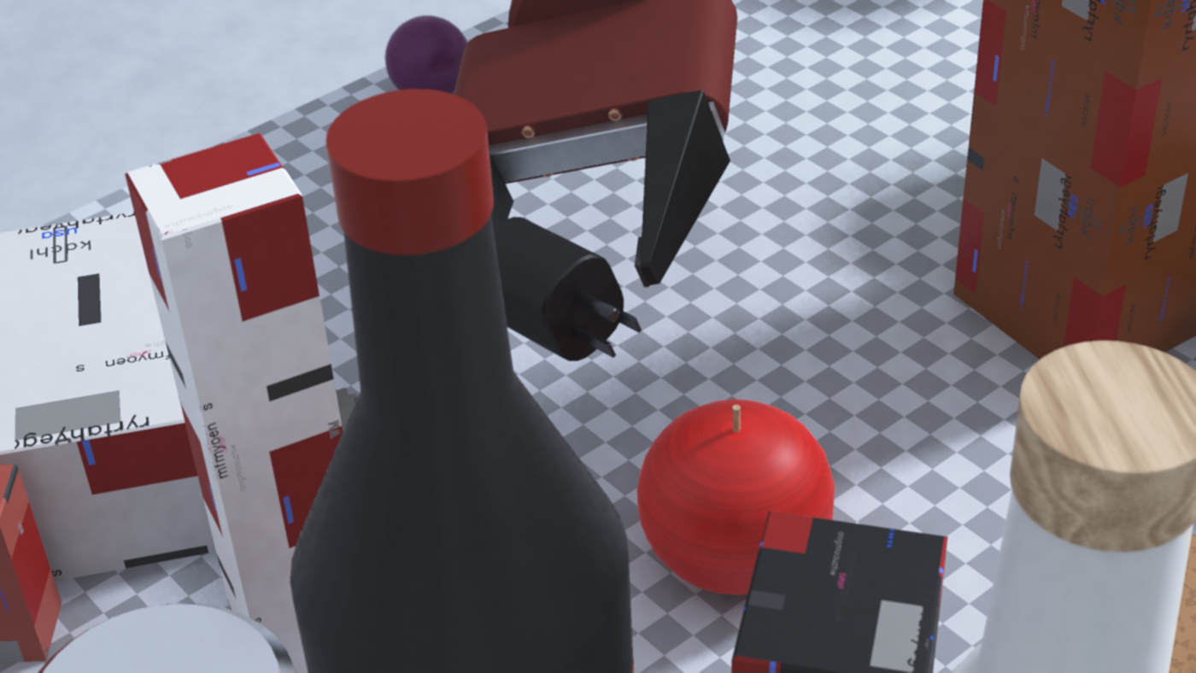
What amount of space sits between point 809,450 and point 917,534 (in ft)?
0.648

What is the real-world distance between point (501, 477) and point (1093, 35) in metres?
0.348

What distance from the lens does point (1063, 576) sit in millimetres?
306

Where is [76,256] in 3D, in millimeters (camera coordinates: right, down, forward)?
(-195, -30, 728)

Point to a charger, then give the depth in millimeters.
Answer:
(558, 291), 646 millimeters

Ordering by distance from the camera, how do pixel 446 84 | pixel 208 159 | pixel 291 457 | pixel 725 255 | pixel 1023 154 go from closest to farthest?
pixel 208 159
pixel 291 457
pixel 1023 154
pixel 725 255
pixel 446 84

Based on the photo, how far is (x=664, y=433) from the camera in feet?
2.168

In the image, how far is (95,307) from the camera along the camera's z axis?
2.313 feet

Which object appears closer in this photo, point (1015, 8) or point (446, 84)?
point (1015, 8)

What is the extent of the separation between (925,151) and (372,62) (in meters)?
1.461

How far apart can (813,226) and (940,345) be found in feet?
0.298

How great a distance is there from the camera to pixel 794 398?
0.748 metres

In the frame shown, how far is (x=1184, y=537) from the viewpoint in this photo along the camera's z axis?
30.5 cm

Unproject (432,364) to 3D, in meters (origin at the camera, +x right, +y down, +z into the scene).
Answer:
(-0.032, 0.005, 0.380)

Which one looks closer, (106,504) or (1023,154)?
(106,504)

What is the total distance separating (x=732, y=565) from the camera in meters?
0.640

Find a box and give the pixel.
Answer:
(94, 400)

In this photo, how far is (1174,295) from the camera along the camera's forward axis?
0.739 m

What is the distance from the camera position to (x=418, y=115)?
1.204ft
